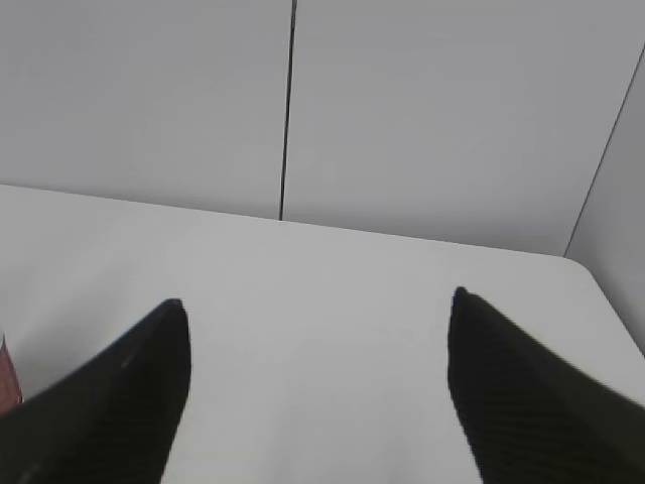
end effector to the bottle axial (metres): 0.146
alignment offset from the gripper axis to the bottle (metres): left 0.191, down 0.149
